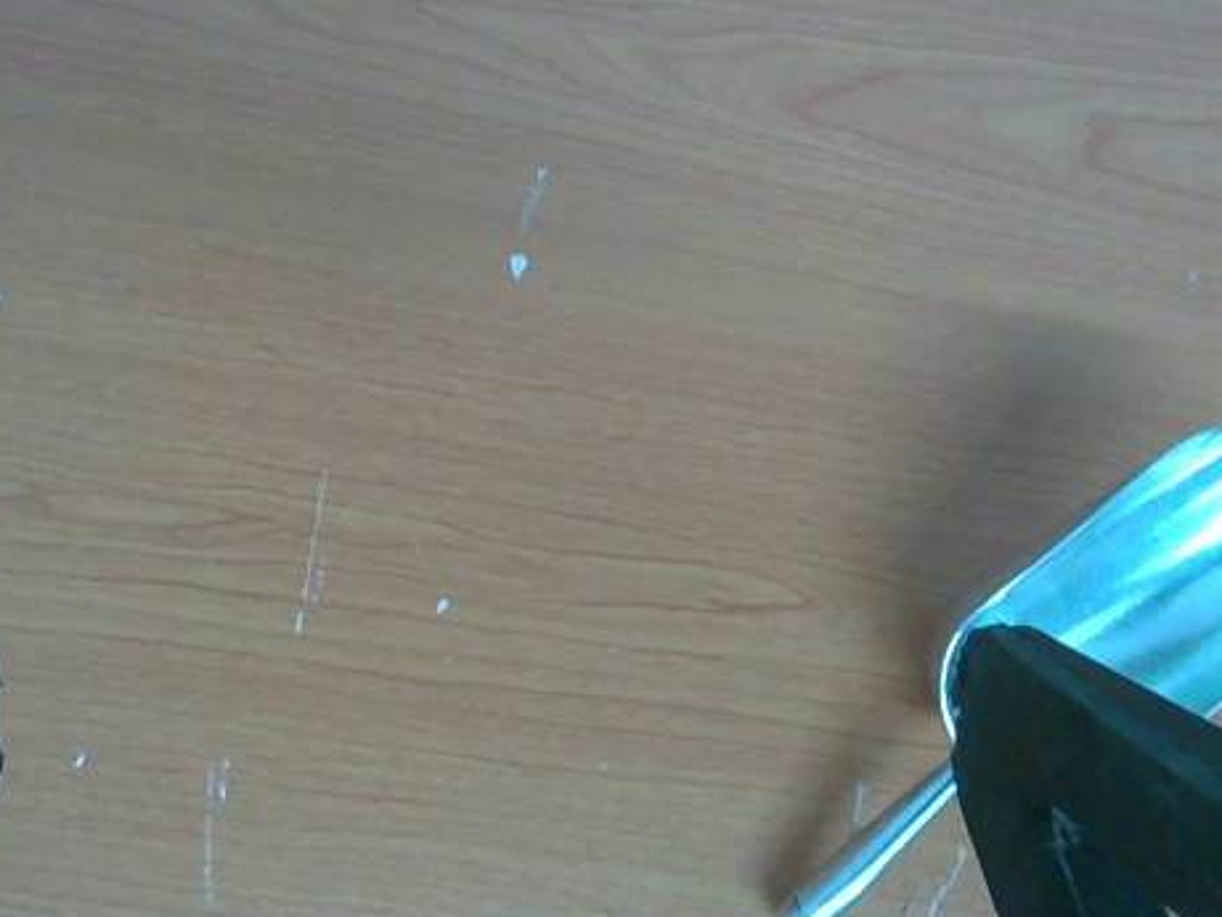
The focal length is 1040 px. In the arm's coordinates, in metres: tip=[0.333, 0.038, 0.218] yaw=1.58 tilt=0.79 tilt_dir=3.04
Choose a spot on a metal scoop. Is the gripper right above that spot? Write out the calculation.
Metal scoop: pixel (1188, 579)
Going straight down, the gripper lands at: (398, 692)
Offset right in the image ≈ 0.207 m
Offset up in the image ≈ 0.028 m
Image right, in the arm's axes = (cos(yaw), sin(yaw)) = (cos(1.58), sin(1.58)) = (-0.009, 1.000)
Image up, in the arm's axes = (-sin(yaw), cos(yaw)) = (-1.000, -0.009)
Move = offset right · image right + offset up · image up = 0.207 · (-0.009, 1.000) + 0.028 · (-1.000, -0.009) = (-0.030, 0.207) m
Target = tip + move = (0.333, 0.038) + (-0.030, 0.207) = (0.303, 0.245) m
Distance to move = √((-0.030)² + 0.207²) = 0.209 m
Lined up (within 0.02 m)? 0.209 ≥ 0.02, so no
